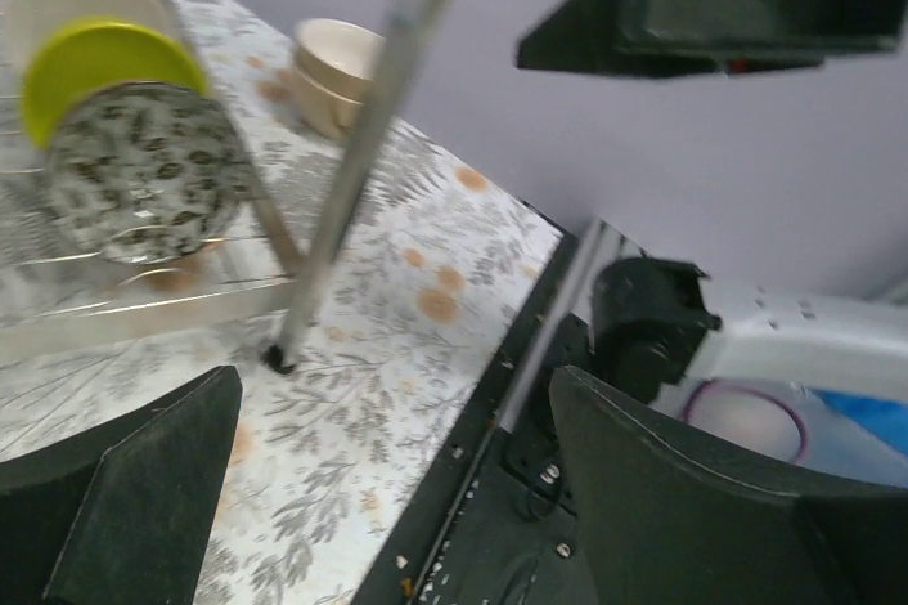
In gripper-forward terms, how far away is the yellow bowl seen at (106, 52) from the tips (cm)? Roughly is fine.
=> approx. 22 centimeters
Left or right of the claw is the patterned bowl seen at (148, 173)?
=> left
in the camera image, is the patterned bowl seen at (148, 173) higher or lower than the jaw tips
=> higher
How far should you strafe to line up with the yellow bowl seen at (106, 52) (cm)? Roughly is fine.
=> left: 17 centimeters
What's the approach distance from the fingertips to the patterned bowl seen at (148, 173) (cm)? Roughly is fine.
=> approx. 22 centimeters
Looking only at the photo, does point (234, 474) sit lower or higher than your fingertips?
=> lower
